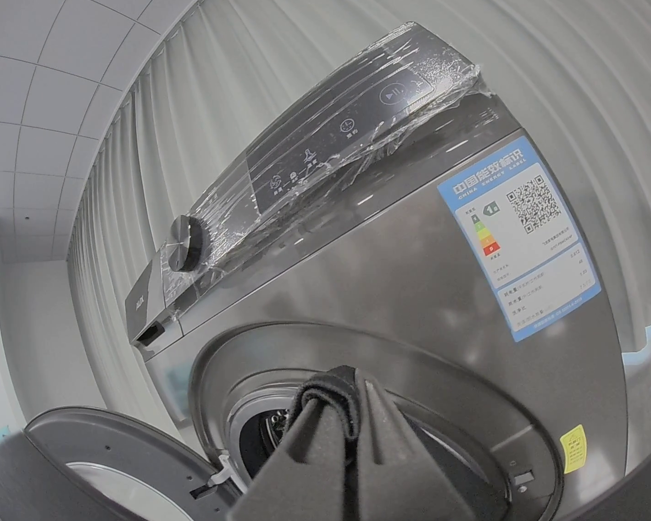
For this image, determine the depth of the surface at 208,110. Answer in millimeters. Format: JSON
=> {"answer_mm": 953}
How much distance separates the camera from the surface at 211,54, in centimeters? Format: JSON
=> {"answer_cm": 97.5}
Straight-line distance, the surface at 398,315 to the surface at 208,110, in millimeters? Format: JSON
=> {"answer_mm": 1256}
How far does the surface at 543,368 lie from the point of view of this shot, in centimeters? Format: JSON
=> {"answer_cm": 10.9}
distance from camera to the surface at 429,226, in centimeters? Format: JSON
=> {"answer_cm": 13.5}
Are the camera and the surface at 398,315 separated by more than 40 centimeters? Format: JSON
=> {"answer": false}
